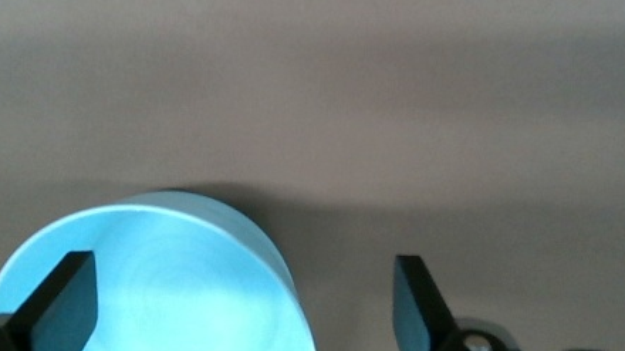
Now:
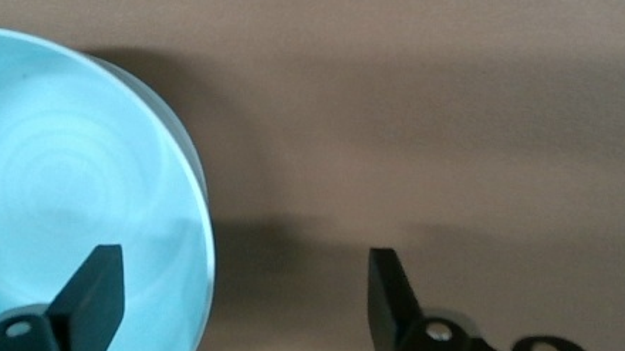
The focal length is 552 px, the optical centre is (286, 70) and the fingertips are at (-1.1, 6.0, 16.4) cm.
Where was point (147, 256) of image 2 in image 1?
[255, 334]
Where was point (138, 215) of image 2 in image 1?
[240, 303]
